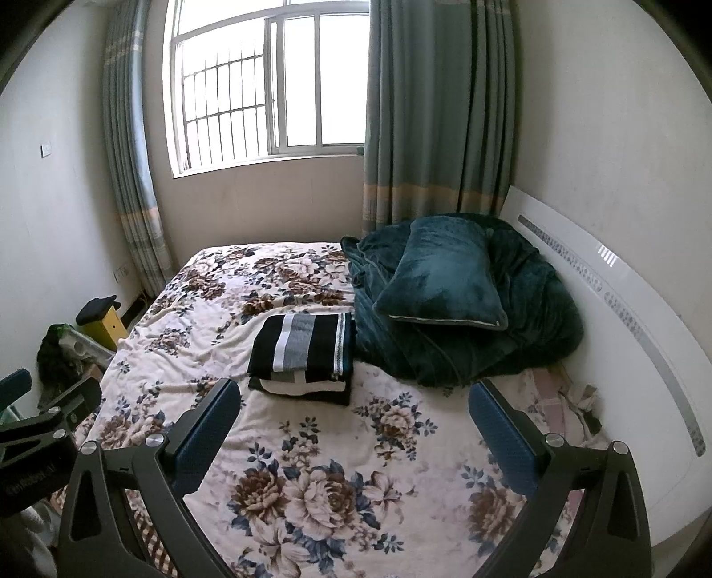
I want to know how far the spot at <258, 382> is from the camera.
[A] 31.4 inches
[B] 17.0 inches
A
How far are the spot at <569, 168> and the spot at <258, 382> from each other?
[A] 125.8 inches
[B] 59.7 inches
B
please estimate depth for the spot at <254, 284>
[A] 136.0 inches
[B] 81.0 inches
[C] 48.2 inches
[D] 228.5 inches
C
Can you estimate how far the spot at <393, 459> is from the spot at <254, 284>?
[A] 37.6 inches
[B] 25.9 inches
A
